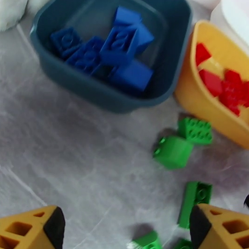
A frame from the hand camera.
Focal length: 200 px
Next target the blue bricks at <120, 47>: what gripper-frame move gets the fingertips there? Left 10 mm, up 60 mm, forward 156 mm.
